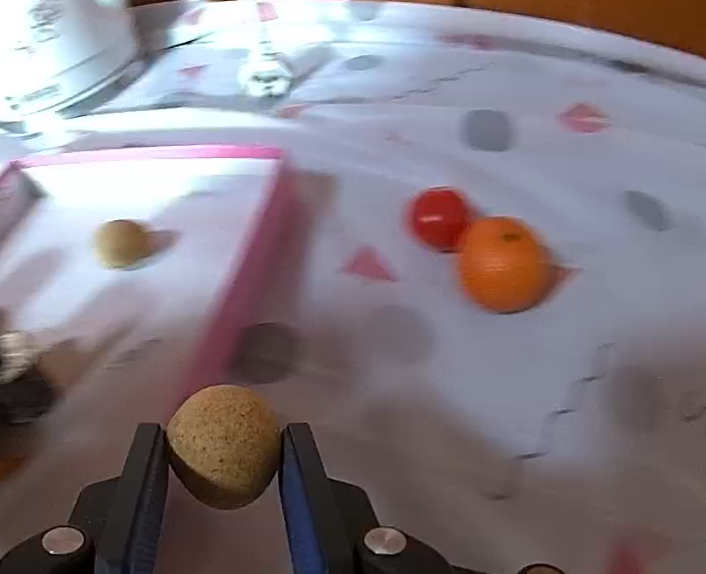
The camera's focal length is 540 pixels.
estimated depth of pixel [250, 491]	11 centimeters
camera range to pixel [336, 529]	8 centimeters
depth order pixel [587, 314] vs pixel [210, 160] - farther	pixel [210, 160]
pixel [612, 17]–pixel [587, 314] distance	28 centimeters
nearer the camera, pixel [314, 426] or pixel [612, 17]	pixel [314, 426]
